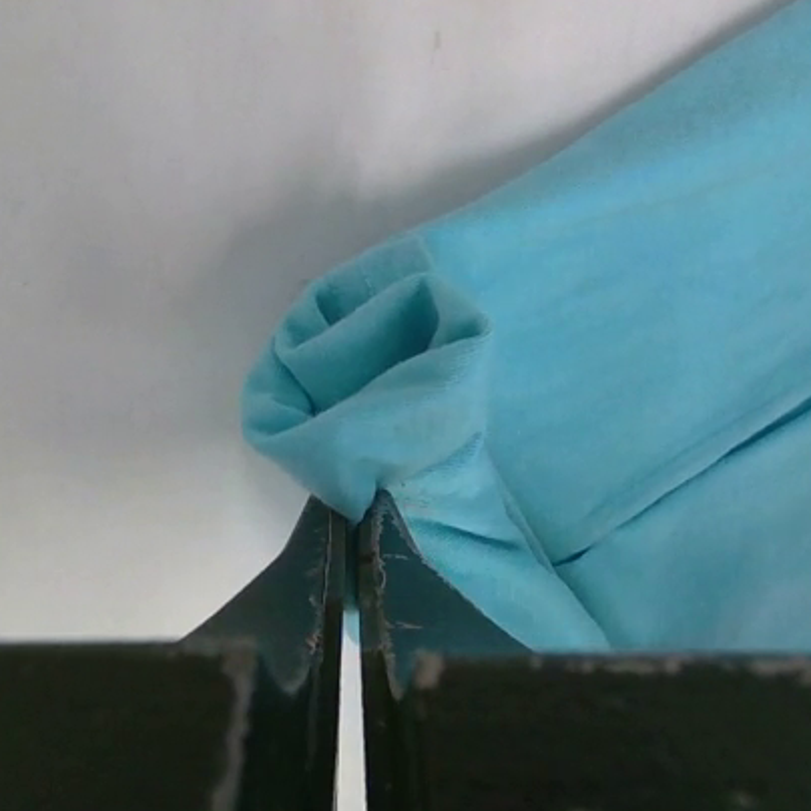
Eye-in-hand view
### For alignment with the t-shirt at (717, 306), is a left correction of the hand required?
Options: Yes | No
No

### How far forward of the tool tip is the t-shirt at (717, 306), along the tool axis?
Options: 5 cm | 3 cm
5 cm

